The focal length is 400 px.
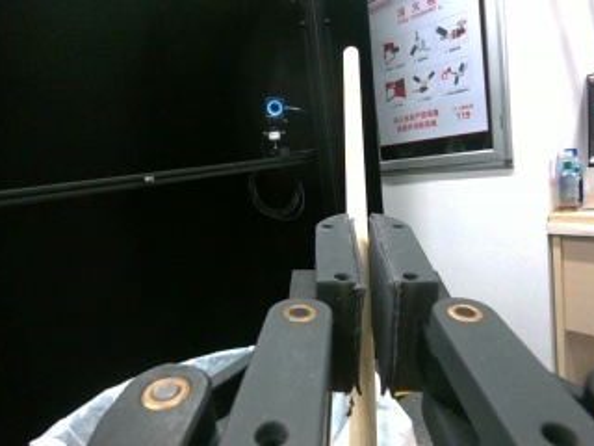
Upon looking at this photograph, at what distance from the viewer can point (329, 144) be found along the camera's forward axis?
1525 mm

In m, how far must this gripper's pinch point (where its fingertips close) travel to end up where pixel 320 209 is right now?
1.51

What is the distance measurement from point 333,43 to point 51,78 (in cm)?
91.7

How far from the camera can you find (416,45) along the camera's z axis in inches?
58.46

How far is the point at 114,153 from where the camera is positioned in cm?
120.9

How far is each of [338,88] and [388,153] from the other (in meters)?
0.36

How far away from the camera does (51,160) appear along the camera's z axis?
3.669 ft

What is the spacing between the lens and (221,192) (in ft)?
4.70

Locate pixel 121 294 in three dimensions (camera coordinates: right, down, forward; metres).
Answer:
(-0.522, 0.214, 1.245)

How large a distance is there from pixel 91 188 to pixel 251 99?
2.035 feet

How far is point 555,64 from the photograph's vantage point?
4.170 ft

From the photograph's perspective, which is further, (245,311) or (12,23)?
(245,311)

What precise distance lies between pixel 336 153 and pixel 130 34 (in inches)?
30.65

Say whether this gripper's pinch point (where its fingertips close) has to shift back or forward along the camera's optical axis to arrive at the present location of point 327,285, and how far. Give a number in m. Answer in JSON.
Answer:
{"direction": "back", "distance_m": 0.033}

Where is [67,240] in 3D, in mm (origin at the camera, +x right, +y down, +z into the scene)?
(-629, 49, 1154)

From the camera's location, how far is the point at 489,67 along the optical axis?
4.272ft

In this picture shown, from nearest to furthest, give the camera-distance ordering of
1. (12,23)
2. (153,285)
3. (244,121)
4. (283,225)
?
(12,23), (153,285), (244,121), (283,225)

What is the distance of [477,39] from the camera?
4.298 ft

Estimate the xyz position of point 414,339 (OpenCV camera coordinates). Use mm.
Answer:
(23, 23, 78)

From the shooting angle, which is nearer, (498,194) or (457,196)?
(498,194)

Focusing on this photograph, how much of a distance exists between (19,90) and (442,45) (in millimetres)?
1308

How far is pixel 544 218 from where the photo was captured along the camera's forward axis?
50.77 inches

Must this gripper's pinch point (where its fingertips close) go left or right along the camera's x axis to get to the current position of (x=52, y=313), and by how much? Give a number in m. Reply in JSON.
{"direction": "left", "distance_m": 0.678}

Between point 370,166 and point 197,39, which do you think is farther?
point 370,166

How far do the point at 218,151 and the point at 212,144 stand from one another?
0.101 ft

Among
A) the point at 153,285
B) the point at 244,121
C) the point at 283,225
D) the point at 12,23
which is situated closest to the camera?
the point at 12,23

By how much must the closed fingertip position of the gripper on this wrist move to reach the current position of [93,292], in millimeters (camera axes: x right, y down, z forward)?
(-598, 194, 1087)
